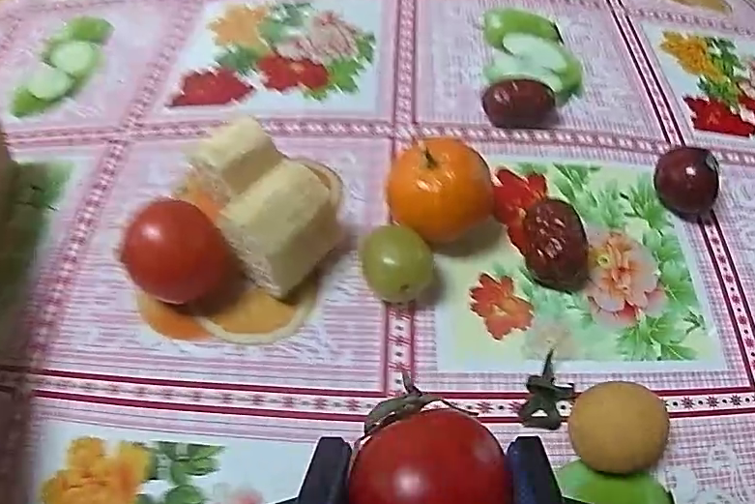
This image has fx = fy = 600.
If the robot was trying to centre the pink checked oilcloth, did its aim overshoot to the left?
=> Yes
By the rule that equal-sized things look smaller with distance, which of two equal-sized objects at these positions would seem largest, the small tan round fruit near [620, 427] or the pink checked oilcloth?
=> The small tan round fruit
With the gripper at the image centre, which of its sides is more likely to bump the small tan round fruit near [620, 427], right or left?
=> Right
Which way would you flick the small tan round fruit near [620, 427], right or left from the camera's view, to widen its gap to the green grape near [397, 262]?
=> Right
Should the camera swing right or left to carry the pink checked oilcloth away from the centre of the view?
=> Left
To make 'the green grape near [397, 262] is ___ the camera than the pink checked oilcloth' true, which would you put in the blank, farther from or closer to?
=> Closer to
